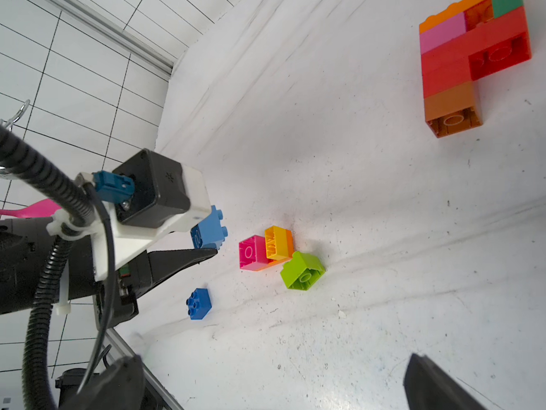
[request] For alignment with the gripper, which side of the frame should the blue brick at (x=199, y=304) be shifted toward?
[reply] right
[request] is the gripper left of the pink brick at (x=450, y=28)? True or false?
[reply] true
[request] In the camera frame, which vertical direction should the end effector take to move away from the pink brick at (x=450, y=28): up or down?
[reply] down
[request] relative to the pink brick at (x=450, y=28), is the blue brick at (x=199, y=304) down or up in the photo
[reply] down
